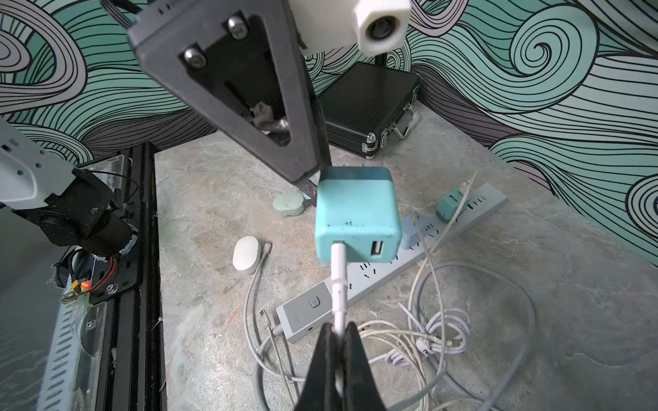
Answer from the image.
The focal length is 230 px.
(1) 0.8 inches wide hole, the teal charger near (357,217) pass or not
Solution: Nope
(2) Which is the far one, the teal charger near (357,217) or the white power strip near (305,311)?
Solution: The white power strip
